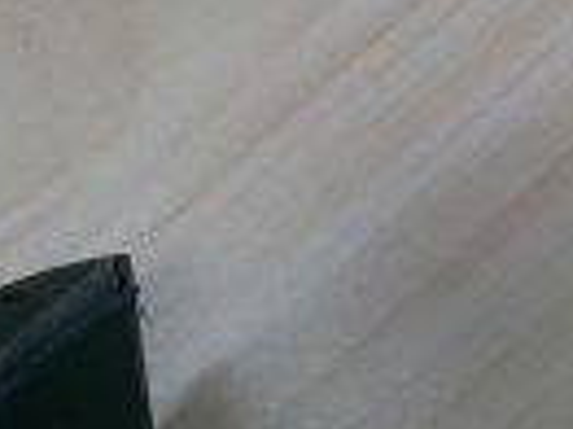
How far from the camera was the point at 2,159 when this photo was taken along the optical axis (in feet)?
0.42

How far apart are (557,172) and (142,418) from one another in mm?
55

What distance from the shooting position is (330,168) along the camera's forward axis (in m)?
0.12

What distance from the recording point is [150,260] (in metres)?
0.12

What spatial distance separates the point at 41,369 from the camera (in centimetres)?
7.5

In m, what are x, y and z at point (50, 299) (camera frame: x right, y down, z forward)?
(-0.018, 0.007, 0.081)

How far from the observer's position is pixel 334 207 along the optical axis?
116 mm

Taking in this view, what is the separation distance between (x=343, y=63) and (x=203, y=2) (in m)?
0.02

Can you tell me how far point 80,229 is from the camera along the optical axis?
0.398 ft

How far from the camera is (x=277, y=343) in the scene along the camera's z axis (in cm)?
10.9

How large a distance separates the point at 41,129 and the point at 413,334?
5.5 cm

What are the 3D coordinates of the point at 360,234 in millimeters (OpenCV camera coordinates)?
(9, 2, 113)

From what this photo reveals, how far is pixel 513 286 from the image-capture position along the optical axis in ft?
0.35

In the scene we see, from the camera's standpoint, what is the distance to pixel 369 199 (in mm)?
115

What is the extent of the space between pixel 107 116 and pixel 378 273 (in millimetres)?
41

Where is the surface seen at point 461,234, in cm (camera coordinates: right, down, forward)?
(2.1, 0.2, 11.0)

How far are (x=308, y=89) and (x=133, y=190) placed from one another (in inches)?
0.97
